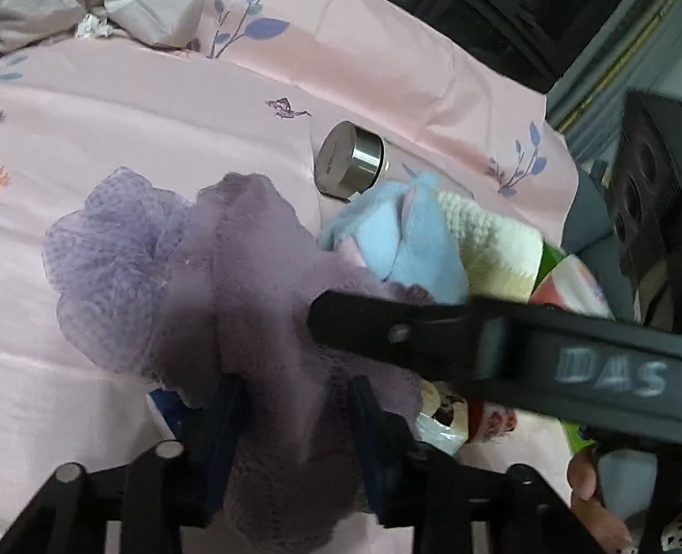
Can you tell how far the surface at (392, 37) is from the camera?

Around 0.464 meters

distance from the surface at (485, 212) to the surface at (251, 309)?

Around 0.180 meters

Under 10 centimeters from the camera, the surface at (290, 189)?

No

